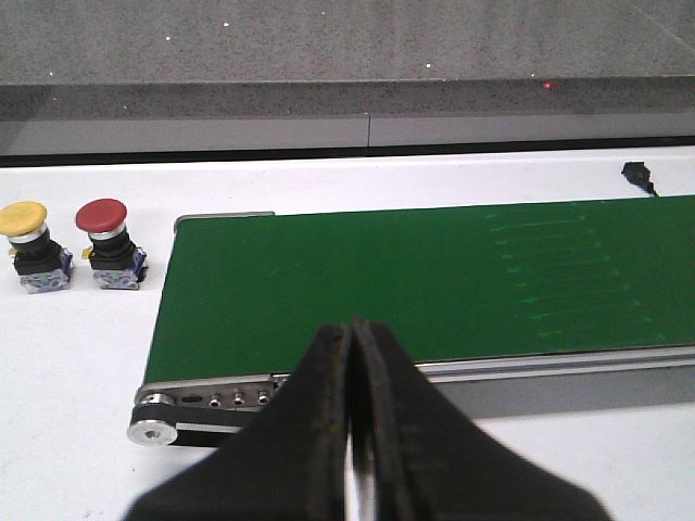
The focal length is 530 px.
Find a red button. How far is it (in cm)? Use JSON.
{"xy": [103, 217], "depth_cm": 42.1}
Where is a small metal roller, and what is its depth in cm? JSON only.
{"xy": [153, 433], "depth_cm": 30.4}
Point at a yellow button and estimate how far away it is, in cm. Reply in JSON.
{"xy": [27, 220], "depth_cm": 41.6}
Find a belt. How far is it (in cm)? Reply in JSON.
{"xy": [434, 282], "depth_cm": 38.2}
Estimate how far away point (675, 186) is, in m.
0.582
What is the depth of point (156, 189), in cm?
56.9
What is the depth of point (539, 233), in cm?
42.2
